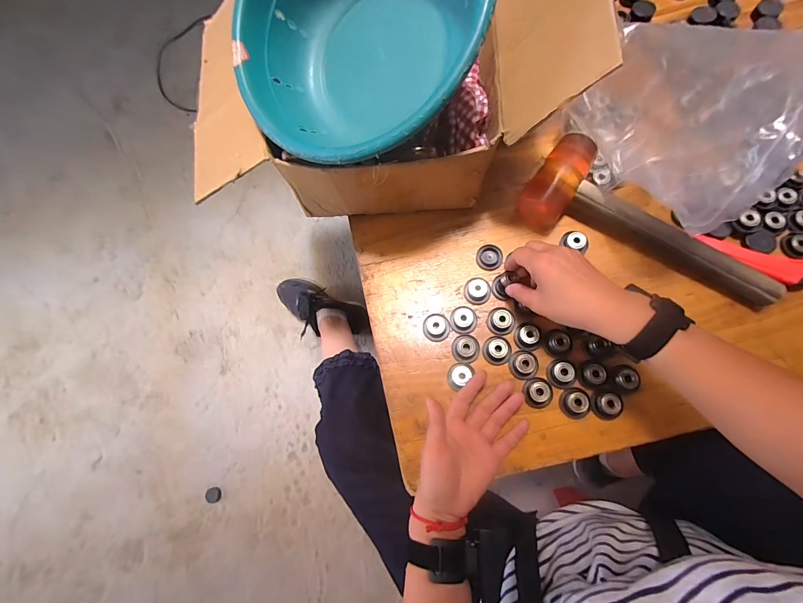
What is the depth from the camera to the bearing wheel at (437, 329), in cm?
43.5
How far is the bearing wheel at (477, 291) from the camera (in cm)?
44.2
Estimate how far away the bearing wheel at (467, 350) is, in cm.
42.3
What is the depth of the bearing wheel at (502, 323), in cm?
42.6
